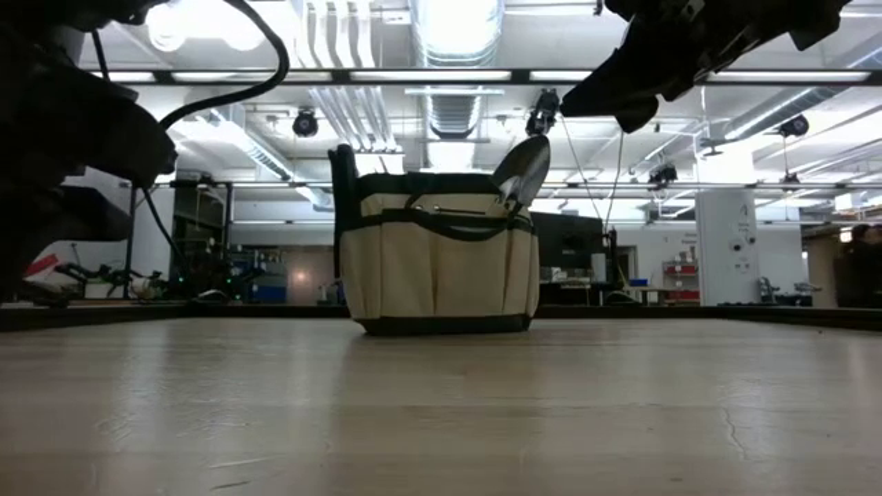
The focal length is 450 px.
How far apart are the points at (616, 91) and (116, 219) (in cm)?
36.8
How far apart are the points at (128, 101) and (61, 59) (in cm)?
6.8
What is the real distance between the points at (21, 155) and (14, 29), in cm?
6.5
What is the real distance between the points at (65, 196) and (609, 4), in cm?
43.9
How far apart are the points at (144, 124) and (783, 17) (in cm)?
44.5
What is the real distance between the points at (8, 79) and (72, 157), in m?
0.051
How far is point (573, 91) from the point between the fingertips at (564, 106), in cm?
1.5
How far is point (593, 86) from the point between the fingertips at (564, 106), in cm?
2.7
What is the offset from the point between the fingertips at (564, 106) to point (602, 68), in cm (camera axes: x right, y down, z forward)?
2.4, -2.4, -1.9
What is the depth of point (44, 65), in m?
0.237
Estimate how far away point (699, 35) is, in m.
0.336
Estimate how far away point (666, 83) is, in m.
0.331
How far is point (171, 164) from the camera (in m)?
0.274
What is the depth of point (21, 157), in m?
0.253
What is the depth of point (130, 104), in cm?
22.9
